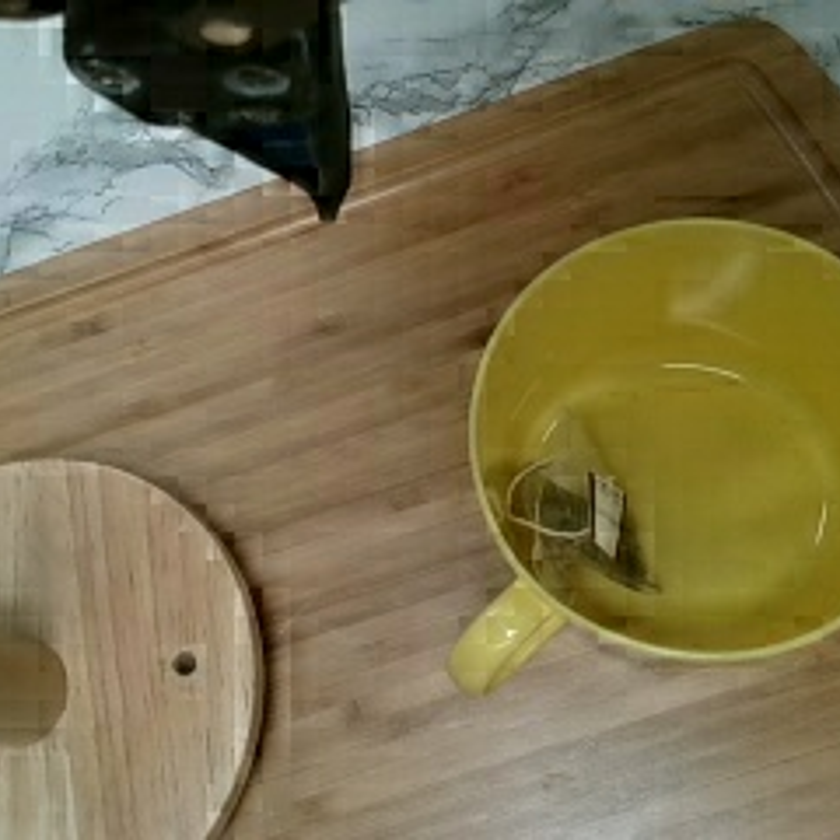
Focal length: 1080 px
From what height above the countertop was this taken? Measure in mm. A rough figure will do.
347
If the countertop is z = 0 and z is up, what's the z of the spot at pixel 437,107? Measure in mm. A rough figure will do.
0
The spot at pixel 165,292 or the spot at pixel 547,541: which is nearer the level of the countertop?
spot at pixel 165,292
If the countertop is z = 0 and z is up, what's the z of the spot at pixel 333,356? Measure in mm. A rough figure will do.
17
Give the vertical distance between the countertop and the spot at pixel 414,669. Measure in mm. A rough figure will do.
17
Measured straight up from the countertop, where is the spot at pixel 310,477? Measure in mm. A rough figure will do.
17
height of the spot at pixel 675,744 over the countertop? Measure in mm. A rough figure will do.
17
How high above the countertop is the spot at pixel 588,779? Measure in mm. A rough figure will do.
17
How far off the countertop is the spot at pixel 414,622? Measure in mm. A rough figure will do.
17
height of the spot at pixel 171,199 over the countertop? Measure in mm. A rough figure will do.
0
